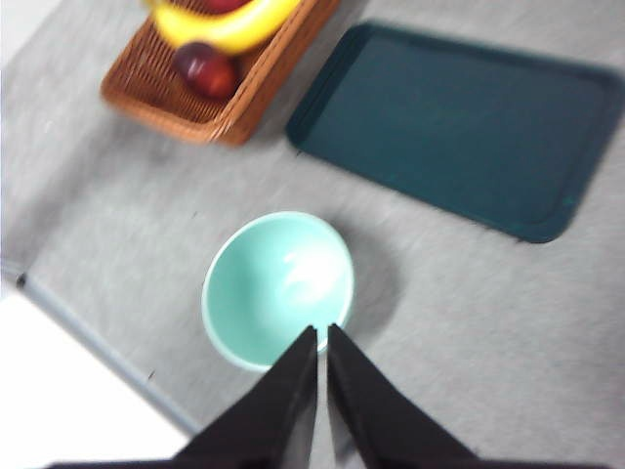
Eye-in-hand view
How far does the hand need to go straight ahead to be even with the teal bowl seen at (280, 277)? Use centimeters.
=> 23.9 cm
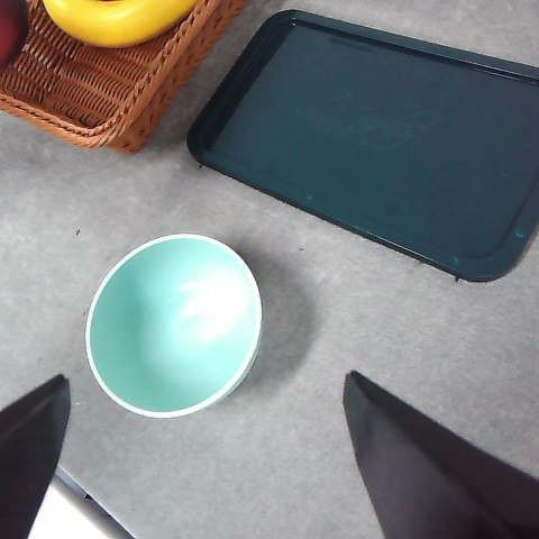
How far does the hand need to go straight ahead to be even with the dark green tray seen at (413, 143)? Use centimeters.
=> 27.3 cm
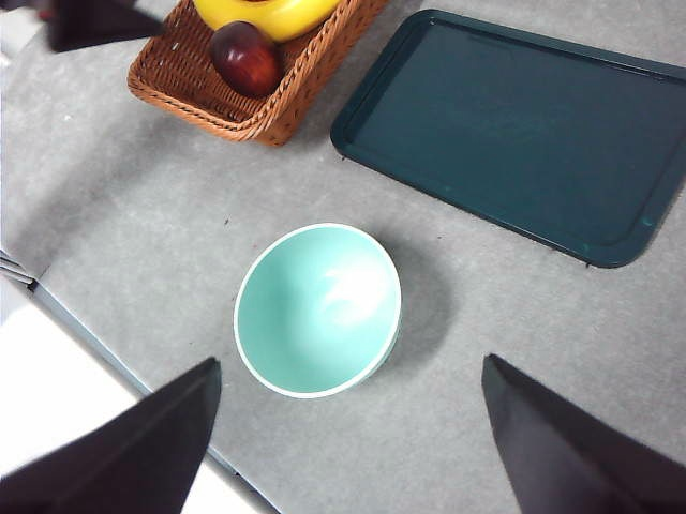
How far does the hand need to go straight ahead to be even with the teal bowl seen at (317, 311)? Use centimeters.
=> 23.2 cm
